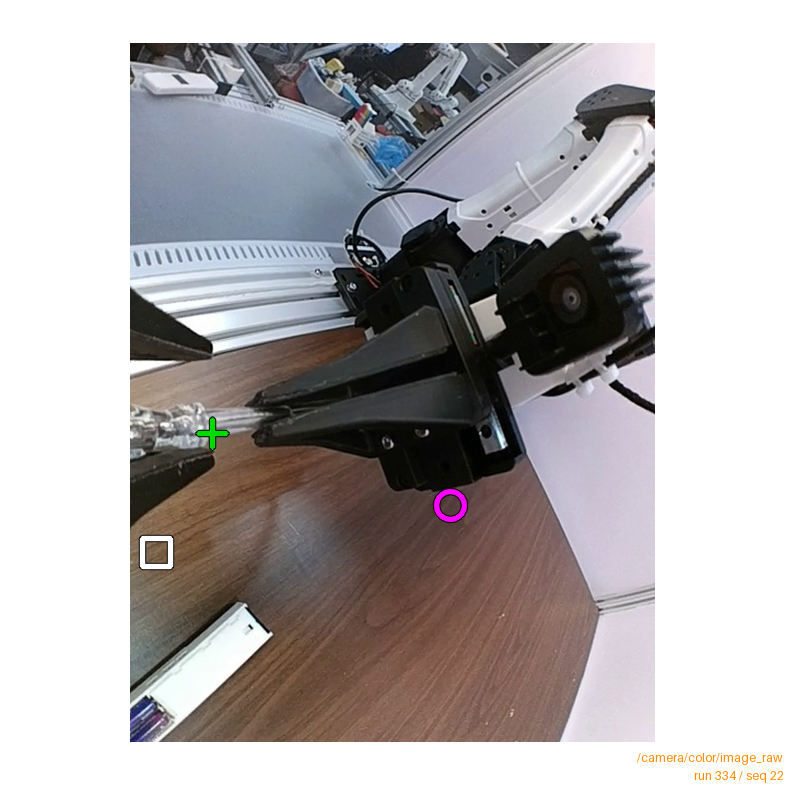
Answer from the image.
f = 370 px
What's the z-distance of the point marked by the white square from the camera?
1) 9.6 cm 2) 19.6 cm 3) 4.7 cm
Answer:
2)
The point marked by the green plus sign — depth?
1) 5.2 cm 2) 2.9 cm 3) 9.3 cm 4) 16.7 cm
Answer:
3)
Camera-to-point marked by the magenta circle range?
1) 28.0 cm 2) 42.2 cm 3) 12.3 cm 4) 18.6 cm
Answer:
2)
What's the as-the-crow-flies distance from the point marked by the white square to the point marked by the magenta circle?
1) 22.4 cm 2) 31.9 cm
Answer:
2)
